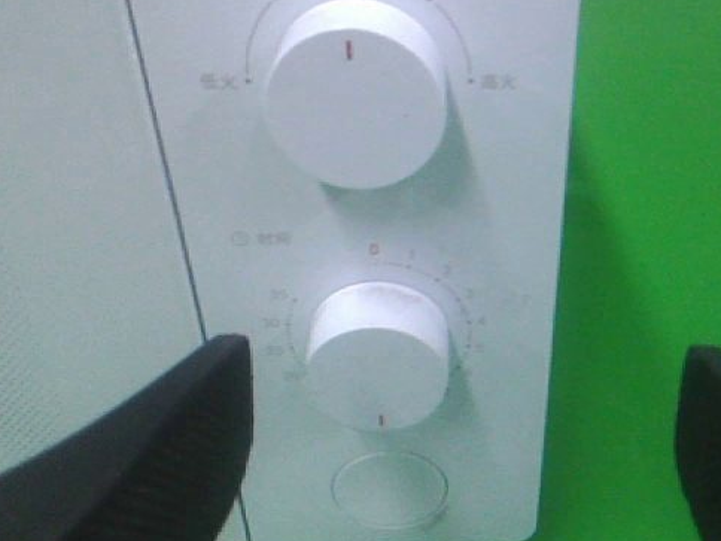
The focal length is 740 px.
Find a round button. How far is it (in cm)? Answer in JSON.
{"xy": [389, 491], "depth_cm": 23.7}
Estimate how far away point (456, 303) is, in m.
0.200
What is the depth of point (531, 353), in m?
0.213
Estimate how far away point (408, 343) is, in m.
0.186
